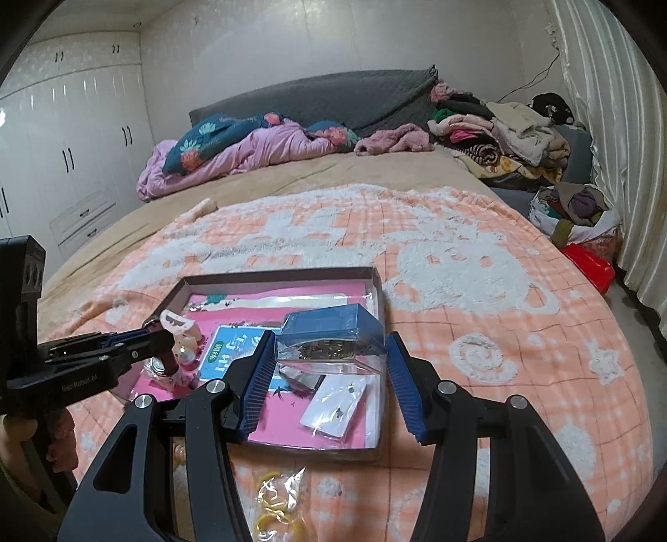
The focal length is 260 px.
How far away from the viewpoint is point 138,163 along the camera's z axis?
1957 millimetres

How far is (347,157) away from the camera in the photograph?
1.244 m

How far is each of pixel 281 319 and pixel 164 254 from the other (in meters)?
0.439

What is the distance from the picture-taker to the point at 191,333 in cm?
27.8

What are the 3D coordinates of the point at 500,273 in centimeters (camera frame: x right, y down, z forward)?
(25.1, -0.1, 32.1)

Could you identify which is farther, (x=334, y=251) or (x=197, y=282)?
(x=334, y=251)

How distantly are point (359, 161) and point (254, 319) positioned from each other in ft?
3.272

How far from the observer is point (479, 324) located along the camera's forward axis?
0.256 m

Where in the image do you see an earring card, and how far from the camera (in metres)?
[338, 415], 0.188 metres

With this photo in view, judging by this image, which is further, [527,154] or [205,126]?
[205,126]

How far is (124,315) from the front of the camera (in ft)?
1.148

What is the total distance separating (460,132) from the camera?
1185 mm

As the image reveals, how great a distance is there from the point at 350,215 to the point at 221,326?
0.379m

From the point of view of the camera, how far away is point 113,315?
0.358 metres

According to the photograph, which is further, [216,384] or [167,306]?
[167,306]

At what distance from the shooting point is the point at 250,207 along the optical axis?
0.718m

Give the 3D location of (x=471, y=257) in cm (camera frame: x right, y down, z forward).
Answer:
(22.6, -2.6, 36.8)

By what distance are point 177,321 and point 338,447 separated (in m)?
0.248

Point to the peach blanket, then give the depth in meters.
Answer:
(459,271), 0.346 meters

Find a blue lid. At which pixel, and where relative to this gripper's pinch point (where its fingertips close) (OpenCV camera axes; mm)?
(329,334), offset (-2, -13, -30)
